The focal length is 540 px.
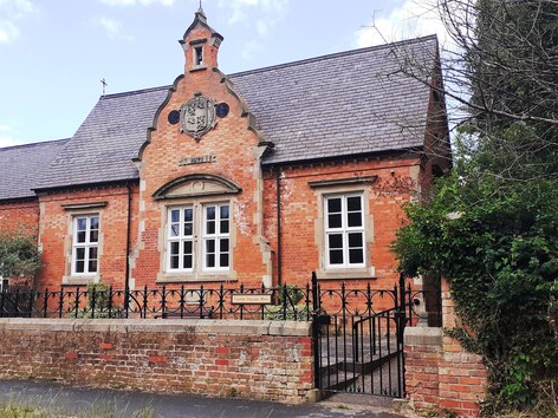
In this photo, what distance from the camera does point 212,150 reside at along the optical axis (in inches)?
670

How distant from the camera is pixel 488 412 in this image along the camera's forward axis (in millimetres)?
6591

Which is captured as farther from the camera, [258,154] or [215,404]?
[258,154]

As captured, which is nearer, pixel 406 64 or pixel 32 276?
pixel 406 64

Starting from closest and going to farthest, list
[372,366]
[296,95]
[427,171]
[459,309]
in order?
[459,309] → [372,366] → [427,171] → [296,95]

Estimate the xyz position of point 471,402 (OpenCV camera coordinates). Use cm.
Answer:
(234, 236, 672)

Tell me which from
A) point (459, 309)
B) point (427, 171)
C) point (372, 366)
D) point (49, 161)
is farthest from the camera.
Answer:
point (49, 161)

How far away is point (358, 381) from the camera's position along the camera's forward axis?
9.13m

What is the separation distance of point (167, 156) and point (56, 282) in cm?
613

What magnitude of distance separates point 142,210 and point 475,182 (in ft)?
37.1

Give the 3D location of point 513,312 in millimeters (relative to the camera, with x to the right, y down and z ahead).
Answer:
(2818, 1244, 6634)

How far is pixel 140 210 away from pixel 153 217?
0.60m

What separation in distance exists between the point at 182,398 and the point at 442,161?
1254 cm

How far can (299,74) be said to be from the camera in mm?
19792

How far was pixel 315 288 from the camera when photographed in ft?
27.1

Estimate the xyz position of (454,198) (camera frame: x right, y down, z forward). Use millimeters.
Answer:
(2830, -163, 8870)

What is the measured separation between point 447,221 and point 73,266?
15121mm

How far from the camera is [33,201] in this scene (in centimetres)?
2083

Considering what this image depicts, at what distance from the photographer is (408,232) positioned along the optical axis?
751cm

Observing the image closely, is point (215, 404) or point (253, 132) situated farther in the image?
point (253, 132)

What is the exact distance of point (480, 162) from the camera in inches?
443

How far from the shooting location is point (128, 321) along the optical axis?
29.5ft

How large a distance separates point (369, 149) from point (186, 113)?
619 cm
